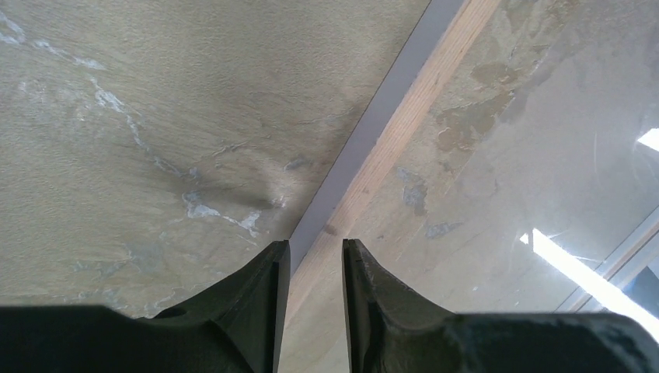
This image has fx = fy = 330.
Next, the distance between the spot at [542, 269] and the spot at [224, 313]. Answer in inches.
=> Approximately 11.8 in
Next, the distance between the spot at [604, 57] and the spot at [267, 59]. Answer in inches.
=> Approximately 7.4 in
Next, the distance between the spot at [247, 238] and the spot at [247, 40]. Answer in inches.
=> Approximately 3.6 in
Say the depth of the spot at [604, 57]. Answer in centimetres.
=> Approximately 18.6 cm
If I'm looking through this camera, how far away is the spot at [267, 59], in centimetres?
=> Approximately 12.8 cm
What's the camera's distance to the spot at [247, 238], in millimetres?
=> Approximately 167 mm
